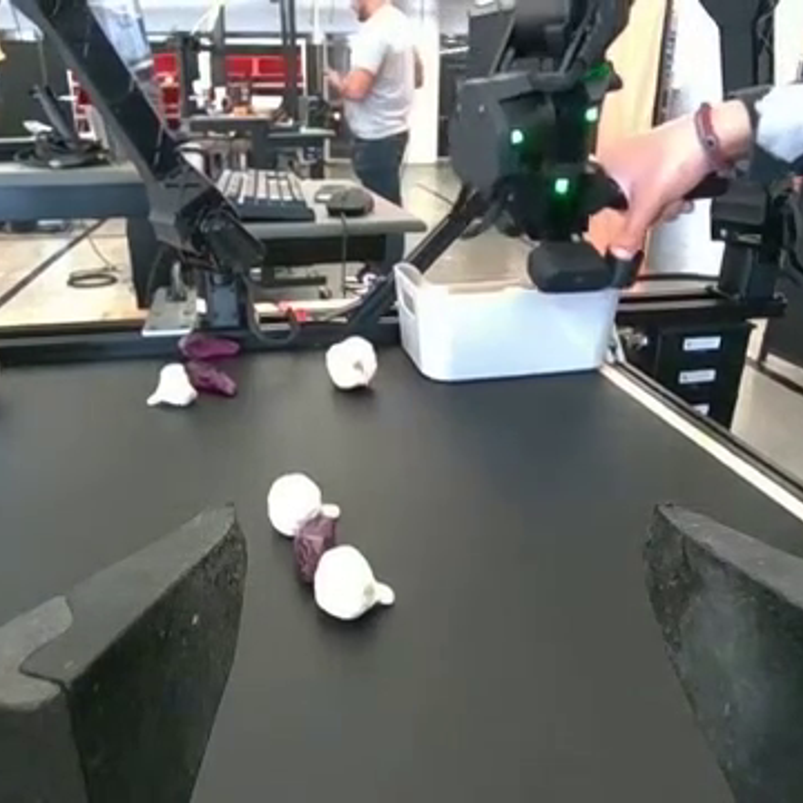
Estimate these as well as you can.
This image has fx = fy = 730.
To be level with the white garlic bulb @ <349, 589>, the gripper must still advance 7.9 inches.
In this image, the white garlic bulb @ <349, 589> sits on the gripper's left.
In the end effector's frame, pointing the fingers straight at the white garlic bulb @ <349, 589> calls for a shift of 1.1 inches left and 5.7 inches down.
